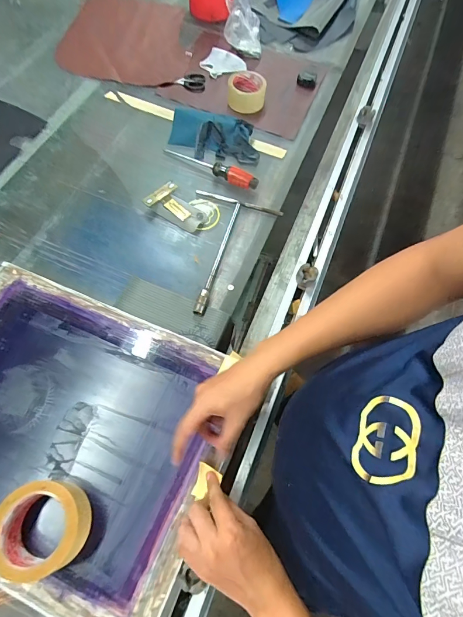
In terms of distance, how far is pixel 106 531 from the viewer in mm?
471

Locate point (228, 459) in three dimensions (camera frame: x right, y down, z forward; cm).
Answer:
(-0.4, 19.7, 45.2)

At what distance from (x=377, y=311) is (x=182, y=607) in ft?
1.557

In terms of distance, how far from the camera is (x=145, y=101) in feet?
3.055

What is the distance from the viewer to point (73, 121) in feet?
2.887

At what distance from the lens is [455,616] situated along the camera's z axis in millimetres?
182

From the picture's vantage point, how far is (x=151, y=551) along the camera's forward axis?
458mm

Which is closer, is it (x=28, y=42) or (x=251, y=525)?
(x=251, y=525)

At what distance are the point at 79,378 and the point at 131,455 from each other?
0.150 m

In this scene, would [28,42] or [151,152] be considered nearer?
[151,152]

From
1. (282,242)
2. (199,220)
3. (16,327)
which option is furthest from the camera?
(282,242)

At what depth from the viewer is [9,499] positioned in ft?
1.434

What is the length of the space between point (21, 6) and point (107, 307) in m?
1.155

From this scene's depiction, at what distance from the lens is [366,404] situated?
28.7 cm

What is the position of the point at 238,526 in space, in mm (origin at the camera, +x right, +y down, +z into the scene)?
(8, 243, 387)

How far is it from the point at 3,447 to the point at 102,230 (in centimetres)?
43.7

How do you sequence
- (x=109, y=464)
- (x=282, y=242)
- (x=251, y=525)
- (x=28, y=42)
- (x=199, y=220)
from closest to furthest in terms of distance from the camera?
1. (x=251, y=525)
2. (x=109, y=464)
3. (x=199, y=220)
4. (x=28, y=42)
5. (x=282, y=242)

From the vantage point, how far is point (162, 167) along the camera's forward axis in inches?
32.46

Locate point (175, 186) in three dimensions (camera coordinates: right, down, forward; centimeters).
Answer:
(-12.4, -26.9, 76.7)

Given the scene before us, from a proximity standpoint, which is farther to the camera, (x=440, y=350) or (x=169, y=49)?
(x=169, y=49)

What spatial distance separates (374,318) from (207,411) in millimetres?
229

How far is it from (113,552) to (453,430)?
0.452 metres

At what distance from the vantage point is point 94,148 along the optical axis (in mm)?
835
